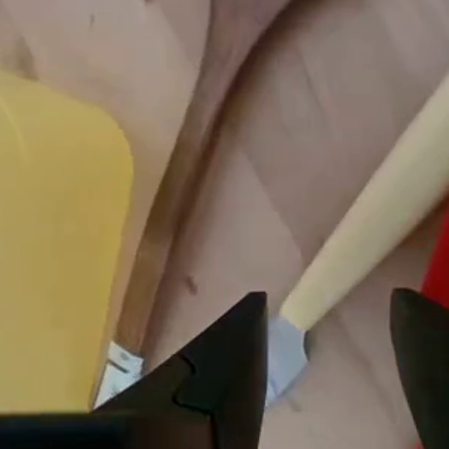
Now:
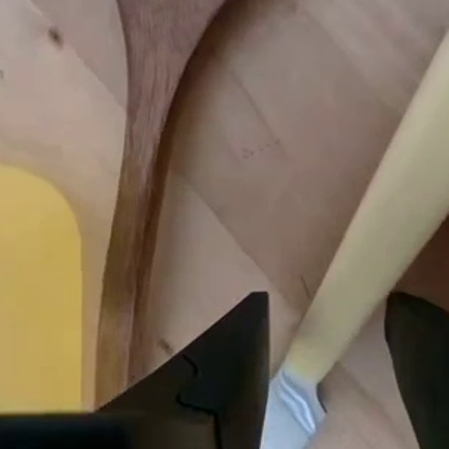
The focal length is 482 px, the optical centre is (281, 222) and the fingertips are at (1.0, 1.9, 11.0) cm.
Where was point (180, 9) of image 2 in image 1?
out of view
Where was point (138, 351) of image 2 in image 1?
[166, 282]
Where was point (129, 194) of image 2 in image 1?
[187, 144]
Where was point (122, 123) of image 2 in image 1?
[192, 79]
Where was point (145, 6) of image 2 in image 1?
out of view
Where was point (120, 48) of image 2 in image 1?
[205, 13]
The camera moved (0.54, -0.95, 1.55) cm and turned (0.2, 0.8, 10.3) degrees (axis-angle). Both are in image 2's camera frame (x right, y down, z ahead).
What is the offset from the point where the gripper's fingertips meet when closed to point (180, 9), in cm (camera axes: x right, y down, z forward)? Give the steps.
Match in image 1: out of view, so can't triangulate
Depth by eye: about 10.6 cm
Right of the camera = (x - centre x) * depth / focal length = (180 - 281) * 10.6 / 482 = -2.2 cm
Down from the camera = (y - centre y) * depth / focal length = (9 - 222) * 10.6 / 482 = -4.7 cm
From the fingertips = (right, down, depth) - fingertips = (-2.2, -4.7, 10.6) - (1.0, 1.9, 11.0) = (-3.2, -6.6, -0.4) cm
Between the fingers? no
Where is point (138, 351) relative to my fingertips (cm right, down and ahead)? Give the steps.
Match in image 1: (166, 282)
Lens distortion: small
With the camera's turn undone = (166, 282) rotated by (-0.2, -0.8, -10.3) degrees = (172, 304)
Parallax in y = 304 - 351 = -47 px
Pixels from centre = 304 - 222 = 82 px
Depth = (focal length * move down - pixels from centre * move ahead) / parallax = (482 * (-0.95) - 82 * 1.55) / (-47) = (-457.9 - 127.1) / (-47) = -585 / (-47) = 12.4 cm
Right of the camera = (x - centre x) * depth / focal length = (138 - 281) * 12.4 / 482 = -3.7 cm
Down from the camera = (y - centre y) * depth / focal length = (351 - 222) * 12.4 / 482 = 3.3 cm
From the fingertips = (right, down, depth) - fingertips = (-3.7, 3.3, 12.4) - (1.0, 1.9, 11.0) = (-4.7, 1.4, 1.4) cm
Between the fingers? no
